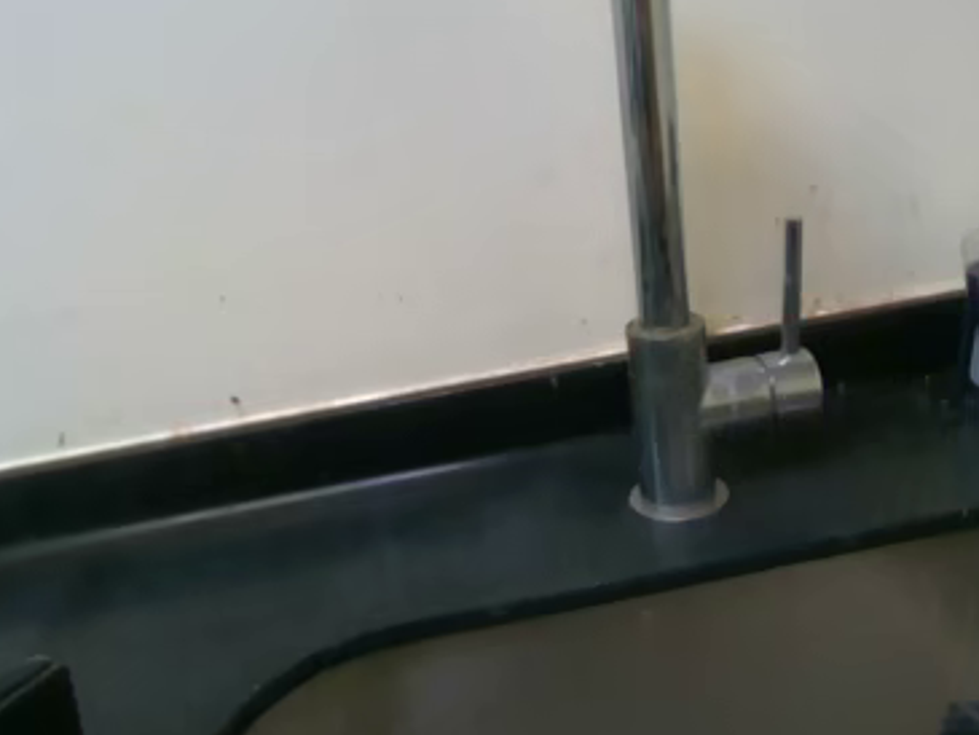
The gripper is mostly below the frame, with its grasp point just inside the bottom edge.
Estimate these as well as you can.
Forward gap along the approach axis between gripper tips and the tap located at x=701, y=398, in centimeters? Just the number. 29.3
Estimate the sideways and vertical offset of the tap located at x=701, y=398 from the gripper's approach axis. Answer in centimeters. right by 8.5 and down by 10.7
